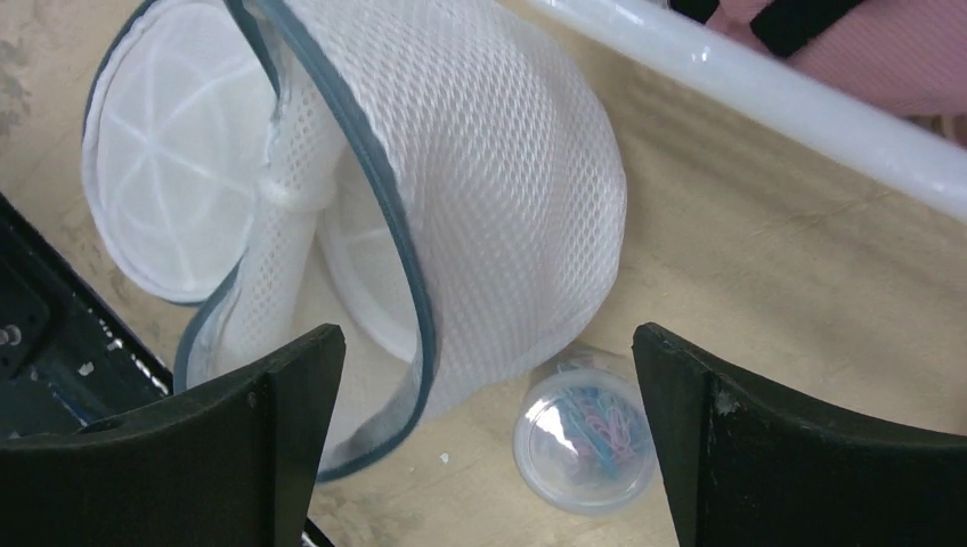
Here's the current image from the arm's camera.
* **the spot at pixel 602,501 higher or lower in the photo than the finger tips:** lower
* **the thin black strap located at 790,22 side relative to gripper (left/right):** right
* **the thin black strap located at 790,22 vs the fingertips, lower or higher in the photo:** higher
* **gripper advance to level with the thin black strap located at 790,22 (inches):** 3.6
